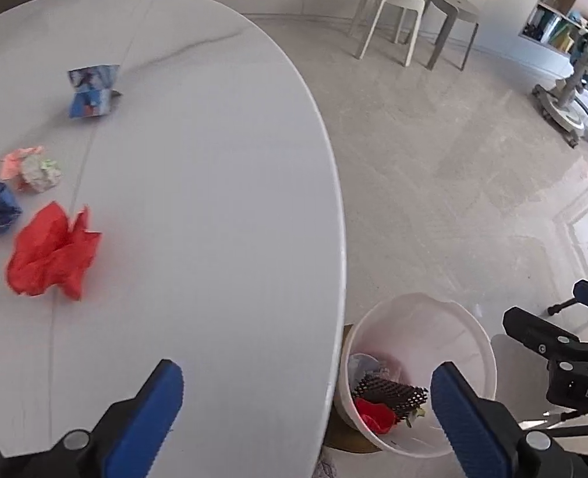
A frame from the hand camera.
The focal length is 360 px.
<question>Tell me: the surface at (x=94, y=403) or the surface at (x=443, y=260), which is nearer the camera?</question>
<answer>the surface at (x=94, y=403)</answer>
<question>From the camera's point of view, is the surface at (x=287, y=20) or the surface at (x=544, y=271) farther away?</question>
<answer>the surface at (x=287, y=20)</answer>
<question>Give the depth of the surface at (x=75, y=463) relative to the camera. [centimeters]</question>
<answer>5.8 cm</answer>
<question>Is it the case that the surface at (x=130, y=445) lies farther from the camera than the surface at (x=193, y=113)?</question>
<answer>no</answer>
<question>Say how far the surface at (x=130, y=445) is from the surface at (x=443, y=260). [centimeters]</question>
<answer>123.1 cm</answer>
